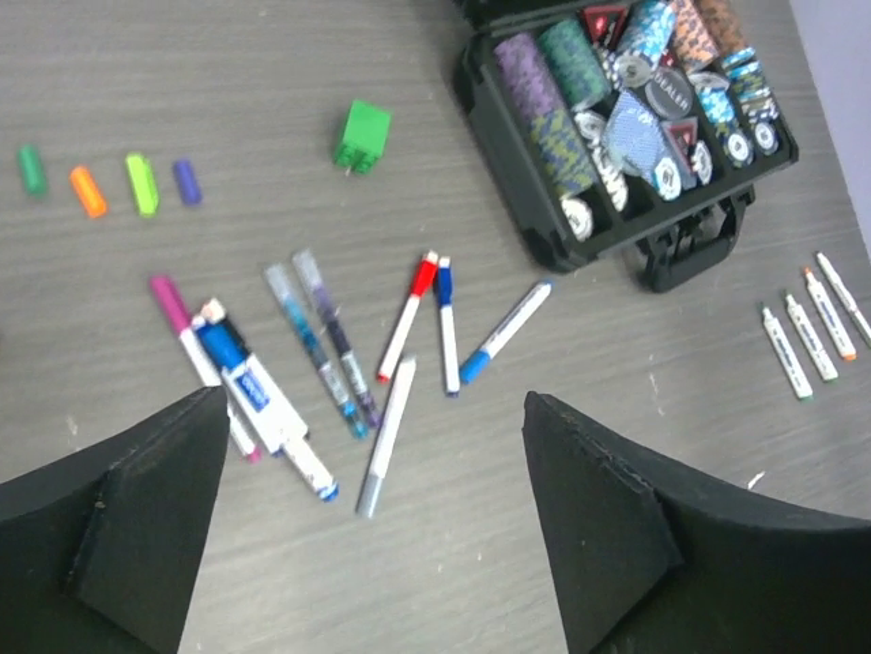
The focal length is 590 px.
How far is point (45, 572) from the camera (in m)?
0.069
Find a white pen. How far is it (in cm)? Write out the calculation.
Location: (818, 293)
Endpoints: (805, 267), (851, 360)
Apparent size = √((851 − 805)² + (360 − 267)²) = 104 px
Physical size ≈ 11.3 cm
Depth = focal length × physical size ÷ apparent size = 590 × 11.3 ÷ 104 = 64.1 cm
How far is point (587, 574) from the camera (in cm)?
10.3
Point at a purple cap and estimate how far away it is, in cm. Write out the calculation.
Location: (165, 292)
Endpoints: (157, 275), (184, 329)
Apparent size = √((184 − 157)² + (329 − 275)²) = 60 px
Physical size ≈ 4.1 cm
Depth = focal length × physical size ÷ apparent size = 590 × 4.1 ÷ 60 = 40.3 cm
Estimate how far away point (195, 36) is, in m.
0.446
